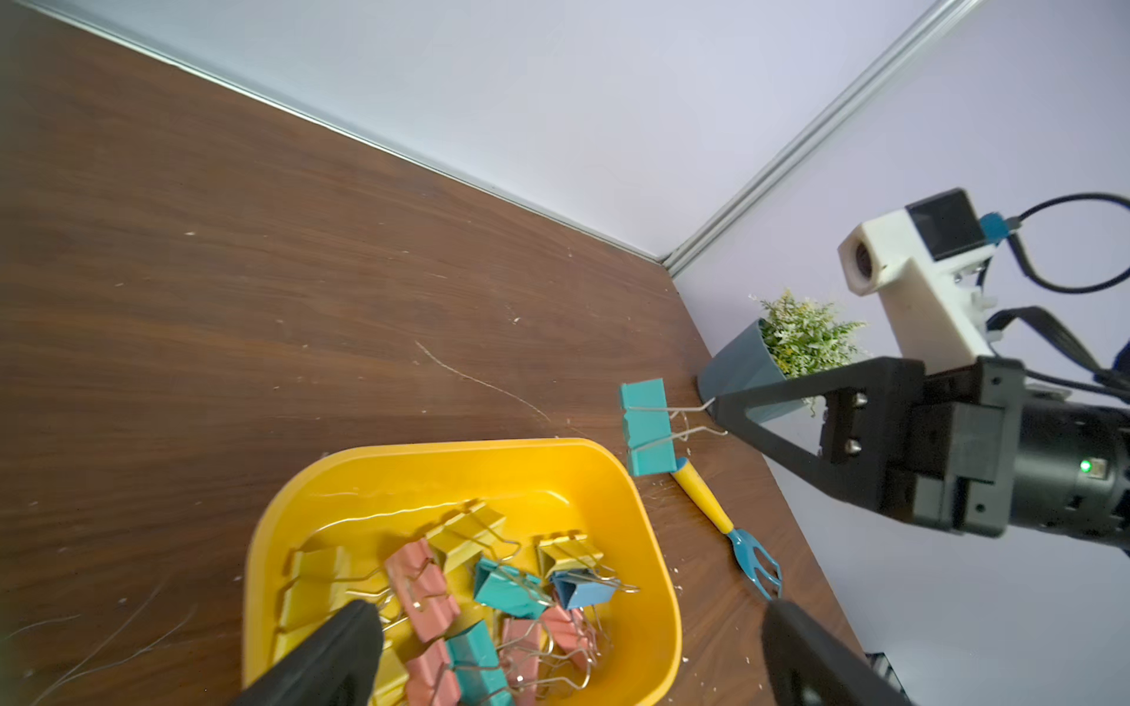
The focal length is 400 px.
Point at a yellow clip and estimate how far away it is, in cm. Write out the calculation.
Position in the image: (465, 535)
Edge pixels: (435, 552), (504, 517)
Apparent size = √((504 - 435)² + (552 - 517)²) = 77 px
Actual size ≈ 5.0 cm
Depth = focal length × actual size / apparent size = 400 × 5.0 / 77 = 26.0 cm
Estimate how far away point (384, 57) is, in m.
0.381
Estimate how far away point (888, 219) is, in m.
0.197
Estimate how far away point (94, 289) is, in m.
0.222
